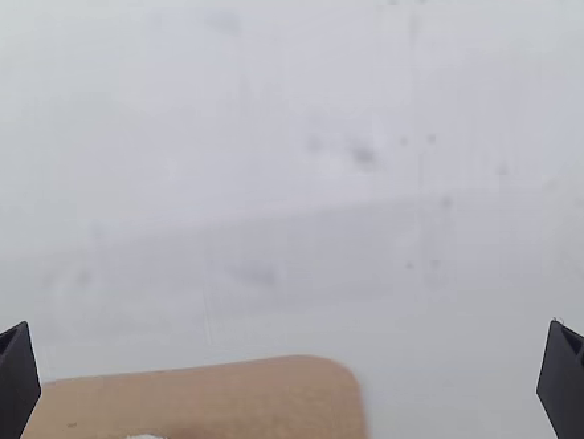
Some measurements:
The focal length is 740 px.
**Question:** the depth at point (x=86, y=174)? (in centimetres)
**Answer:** The camera is 74.0 cm from point (x=86, y=174).

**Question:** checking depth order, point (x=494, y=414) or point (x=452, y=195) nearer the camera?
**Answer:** Point (x=494, y=414) is closer to the camera.

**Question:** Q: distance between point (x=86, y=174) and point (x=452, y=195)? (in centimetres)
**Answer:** 39.0 cm

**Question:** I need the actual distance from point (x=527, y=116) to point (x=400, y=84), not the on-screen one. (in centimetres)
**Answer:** Looks like 14.6 cm.

